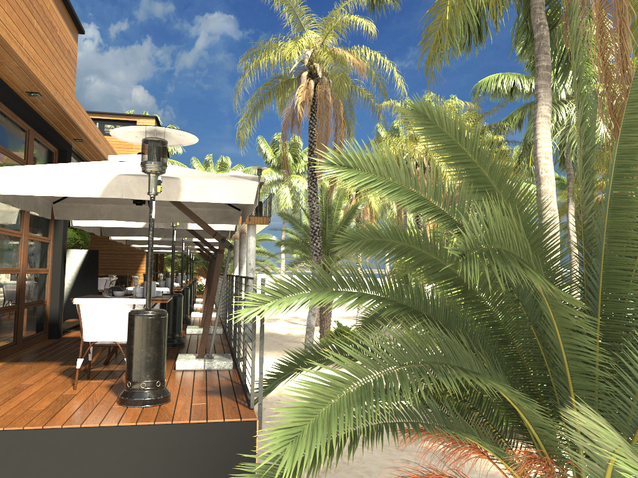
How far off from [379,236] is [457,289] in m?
0.98

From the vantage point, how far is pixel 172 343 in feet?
24.4

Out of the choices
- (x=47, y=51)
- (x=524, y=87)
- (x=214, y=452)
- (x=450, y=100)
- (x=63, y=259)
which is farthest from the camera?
(x=450, y=100)

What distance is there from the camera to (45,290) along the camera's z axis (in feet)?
26.3

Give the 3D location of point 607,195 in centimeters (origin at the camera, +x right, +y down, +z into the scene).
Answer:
(180, -20, 345)

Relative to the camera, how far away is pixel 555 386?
4.28 meters

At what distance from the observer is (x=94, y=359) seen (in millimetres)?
5679

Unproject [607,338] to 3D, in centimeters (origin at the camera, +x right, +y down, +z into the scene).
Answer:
(194, 74, 372)

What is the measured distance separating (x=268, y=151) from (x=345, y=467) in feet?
146

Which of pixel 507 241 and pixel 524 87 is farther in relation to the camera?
pixel 524 87

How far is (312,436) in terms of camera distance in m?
2.59

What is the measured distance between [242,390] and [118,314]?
1.28 metres

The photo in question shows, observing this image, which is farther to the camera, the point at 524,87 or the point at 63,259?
the point at 524,87

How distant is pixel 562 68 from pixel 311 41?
338 inches

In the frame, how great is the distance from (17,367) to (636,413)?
5676 millimetres

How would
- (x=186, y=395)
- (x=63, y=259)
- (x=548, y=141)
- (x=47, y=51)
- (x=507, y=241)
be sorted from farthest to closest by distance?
(x=548, y=141), (x=63, y=259), (x=47, y=51), (x=186, y=395), (x=507, y=241)

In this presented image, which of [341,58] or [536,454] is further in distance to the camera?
[341,58]

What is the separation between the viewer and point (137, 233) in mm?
10412

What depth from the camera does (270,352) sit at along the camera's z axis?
761 inches

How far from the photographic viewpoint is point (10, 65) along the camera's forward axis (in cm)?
529

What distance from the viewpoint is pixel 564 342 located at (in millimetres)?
3431

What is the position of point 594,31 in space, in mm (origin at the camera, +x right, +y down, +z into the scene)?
(11764, -8416, 23572)

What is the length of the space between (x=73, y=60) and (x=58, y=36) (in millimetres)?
892
